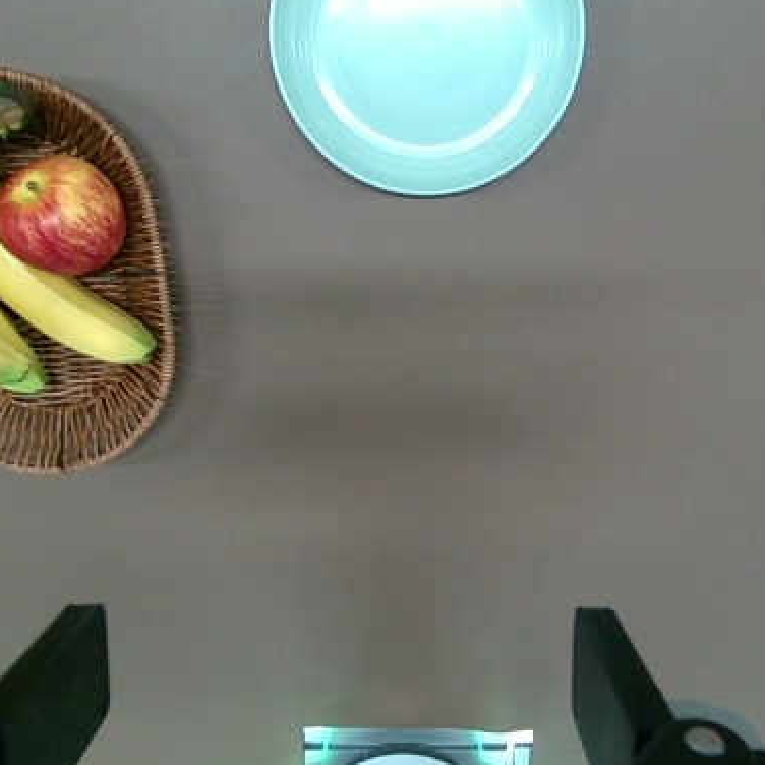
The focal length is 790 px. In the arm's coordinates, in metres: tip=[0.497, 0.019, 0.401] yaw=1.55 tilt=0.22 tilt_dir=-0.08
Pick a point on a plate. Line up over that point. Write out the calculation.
Plate: at (430, 11)
Where the gripper would land: (384, 239)
Gap right in the image ~ 0.033 m
Gap up in the image ~ 0.149 m
Image right, in the arm's axes = (cos(yaw), sin(yaw)) = (cos(1.55), sin(1.55)) = (0.021, 1.000)
Image up, in the arm's axes = (-sin(yaw), cos(yaw)) = (-1.000, 0.021)
Move = gap right * image right + gap up * image up = 0.033 * (0.021, 1.000) + 0.149 * (-1.000, 0.021) = (-0.148, 0.036) m
Target = tip + move = (0.497, 0.019) + (-0.148, 0.036) = (0.349, 0.055) m
Distance to move = sqrt((-0.148)**2 + 0.036**2) = 0.152 m
Lined up to begin with (within 0.02 m)? 0.152 >= 0.02, so no
